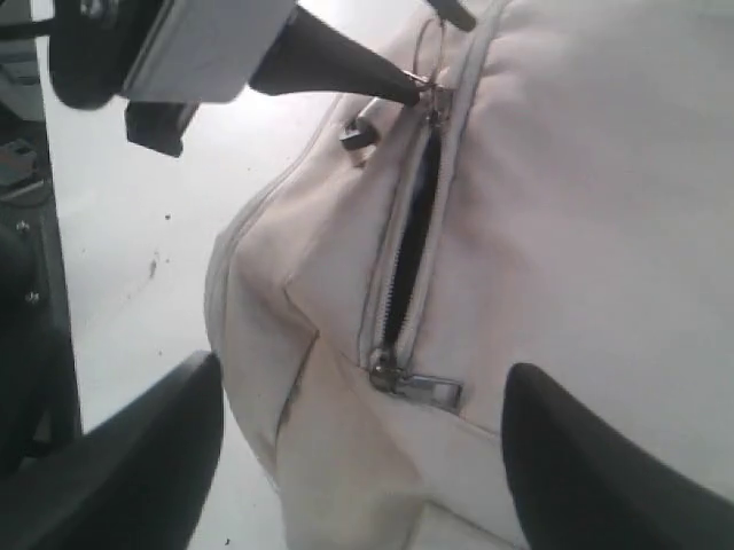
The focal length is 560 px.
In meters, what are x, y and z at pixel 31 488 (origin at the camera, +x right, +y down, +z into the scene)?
(-0.040, 0.029, 0.069)

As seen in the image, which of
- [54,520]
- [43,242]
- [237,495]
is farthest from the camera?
[43,242]

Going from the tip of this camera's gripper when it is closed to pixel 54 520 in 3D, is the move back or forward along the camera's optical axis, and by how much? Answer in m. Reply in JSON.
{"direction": "back", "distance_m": 0.059}

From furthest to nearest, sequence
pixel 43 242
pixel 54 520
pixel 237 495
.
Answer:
1. pixel 43 242
2. pixel 237 495
3. pixel 54 520

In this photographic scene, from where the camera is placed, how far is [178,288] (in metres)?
0.45

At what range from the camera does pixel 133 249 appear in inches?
18.74

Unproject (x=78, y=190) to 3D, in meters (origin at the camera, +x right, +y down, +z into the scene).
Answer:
(-0.265, -0.055, 0.527)

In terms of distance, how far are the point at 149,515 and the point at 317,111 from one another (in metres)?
0.47

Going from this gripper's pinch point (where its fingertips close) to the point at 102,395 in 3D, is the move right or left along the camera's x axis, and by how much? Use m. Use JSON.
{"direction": "left", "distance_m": 0.187}

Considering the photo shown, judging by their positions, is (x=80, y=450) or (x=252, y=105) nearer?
(x=80, y=450)

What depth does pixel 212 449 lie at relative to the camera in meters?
0.11

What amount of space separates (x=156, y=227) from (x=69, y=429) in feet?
0.56

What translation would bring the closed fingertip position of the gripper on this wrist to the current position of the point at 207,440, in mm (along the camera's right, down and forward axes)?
(-29, 4, -12)

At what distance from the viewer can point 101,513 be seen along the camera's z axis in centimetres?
6.6

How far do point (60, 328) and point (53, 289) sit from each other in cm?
4.0

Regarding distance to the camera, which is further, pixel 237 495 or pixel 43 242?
pixel 43 242

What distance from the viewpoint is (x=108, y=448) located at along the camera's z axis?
3.10 inches

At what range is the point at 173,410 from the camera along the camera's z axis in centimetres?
9.1

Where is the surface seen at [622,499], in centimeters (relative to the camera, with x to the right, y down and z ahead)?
(3.2, 3.2, 7.2)

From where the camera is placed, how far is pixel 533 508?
10.1 centimetres

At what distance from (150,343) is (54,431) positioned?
0.09m

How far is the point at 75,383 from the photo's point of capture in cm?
41.9

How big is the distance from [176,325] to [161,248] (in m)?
0.08

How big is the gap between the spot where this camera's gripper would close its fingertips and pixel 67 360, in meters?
0.39

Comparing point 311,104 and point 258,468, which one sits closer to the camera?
point 258,468

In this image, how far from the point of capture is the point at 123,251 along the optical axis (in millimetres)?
477

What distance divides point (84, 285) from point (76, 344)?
5.3 centimetres
